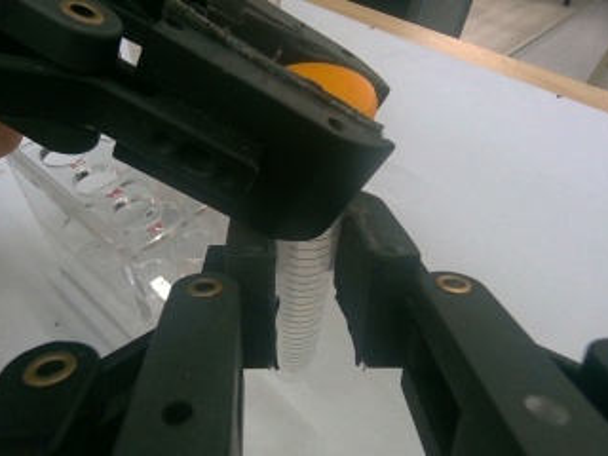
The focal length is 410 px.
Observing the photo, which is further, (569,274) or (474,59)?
(474,59)

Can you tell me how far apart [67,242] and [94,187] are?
0.07 meters

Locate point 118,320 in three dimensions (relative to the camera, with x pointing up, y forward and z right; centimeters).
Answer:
(-4.3, 18.7, -8.7)

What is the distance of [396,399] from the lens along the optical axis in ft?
0.58

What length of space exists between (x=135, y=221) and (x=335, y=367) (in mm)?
106

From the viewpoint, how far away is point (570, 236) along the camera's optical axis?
257mm

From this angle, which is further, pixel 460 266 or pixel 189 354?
pixel 460 266

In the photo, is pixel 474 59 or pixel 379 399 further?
pixel 474 59

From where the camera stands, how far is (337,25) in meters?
0.46

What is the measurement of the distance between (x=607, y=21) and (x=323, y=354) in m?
3.30

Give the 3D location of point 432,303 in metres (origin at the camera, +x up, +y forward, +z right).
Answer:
(-0.012, 0.069, 0.021)

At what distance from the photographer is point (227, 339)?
2.32 inches

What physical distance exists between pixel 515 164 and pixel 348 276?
0.26m

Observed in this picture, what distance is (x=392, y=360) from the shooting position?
83mm

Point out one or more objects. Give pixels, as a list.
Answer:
- clear graduated tube [304, 301]

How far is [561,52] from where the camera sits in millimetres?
2221

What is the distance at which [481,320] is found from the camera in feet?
0.21

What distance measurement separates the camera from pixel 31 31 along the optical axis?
0.222ft
